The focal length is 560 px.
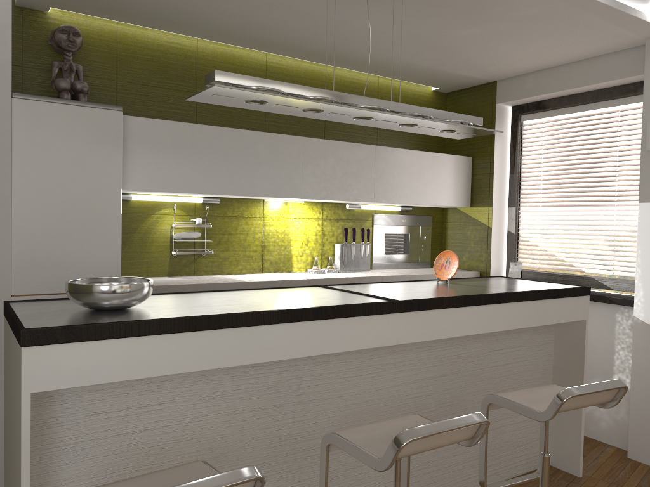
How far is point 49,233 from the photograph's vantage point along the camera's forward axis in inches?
115

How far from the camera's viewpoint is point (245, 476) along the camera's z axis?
139cm

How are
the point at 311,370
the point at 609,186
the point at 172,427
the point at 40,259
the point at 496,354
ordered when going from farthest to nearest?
1. the point at 609,186
2. the point at 496,354
3. the point at 40,259
4. the point at 311,370
5. the point at 172,427

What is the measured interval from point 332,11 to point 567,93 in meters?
2.07

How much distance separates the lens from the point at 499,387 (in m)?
3.20

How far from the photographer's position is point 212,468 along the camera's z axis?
5.43 ft

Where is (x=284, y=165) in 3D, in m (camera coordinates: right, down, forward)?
(-0.27, -0.53, 3.82)

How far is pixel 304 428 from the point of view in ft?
8.15

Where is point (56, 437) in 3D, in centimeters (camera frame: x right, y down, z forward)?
(-92, 66, 193)

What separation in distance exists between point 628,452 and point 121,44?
4.14 m

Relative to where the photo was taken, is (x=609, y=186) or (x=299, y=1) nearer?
(x=299, y=1)

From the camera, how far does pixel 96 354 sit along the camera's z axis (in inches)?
70.6

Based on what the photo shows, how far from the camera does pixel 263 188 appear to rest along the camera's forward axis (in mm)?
3745

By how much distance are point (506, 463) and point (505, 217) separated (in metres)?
2.18

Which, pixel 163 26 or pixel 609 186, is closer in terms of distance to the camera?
pixel 163 26

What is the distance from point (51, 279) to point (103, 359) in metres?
1.35

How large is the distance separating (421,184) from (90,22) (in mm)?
2605

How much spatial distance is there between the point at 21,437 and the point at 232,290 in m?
1.20

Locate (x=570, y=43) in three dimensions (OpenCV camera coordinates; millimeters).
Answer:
(1586, -1295, 3640)

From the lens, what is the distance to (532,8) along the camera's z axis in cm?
307

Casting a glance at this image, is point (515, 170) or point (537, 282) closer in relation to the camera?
point (537, 282)

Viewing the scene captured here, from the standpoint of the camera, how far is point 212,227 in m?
3.91

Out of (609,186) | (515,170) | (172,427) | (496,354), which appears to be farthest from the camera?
(515,170)
